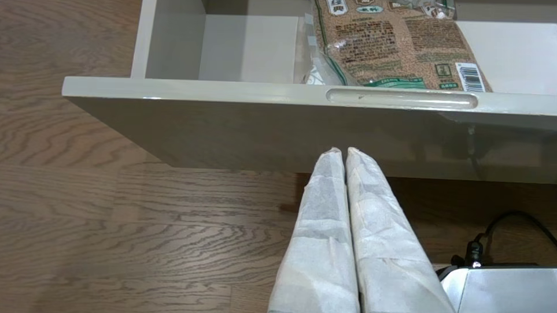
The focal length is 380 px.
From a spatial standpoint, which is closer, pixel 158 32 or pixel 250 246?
pixel 158 32

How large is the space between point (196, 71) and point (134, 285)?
57.0 cm

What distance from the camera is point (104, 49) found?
107.3cm

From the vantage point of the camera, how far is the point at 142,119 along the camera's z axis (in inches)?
14.89

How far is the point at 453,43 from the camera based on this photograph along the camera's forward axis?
469 millimetres

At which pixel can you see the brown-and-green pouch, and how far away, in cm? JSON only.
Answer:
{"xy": [396, 43], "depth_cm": 47.3}

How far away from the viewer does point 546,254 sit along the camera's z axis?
0.81 meters

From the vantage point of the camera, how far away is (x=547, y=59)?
522 mm

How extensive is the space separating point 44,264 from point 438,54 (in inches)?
37.68

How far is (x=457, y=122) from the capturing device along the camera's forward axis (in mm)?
326

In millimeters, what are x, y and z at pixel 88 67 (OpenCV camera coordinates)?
(-503, -236, 1062)

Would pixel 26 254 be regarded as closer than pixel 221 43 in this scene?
No

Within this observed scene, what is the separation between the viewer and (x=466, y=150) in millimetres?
388

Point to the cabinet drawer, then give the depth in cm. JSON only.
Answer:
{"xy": [228, 92], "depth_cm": 32.4}

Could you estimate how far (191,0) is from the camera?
0.53 meters

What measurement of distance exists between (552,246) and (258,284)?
0.69m

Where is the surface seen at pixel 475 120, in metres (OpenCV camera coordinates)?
(0.173, -0.031, 0.318)

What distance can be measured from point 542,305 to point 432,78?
17.23 inches
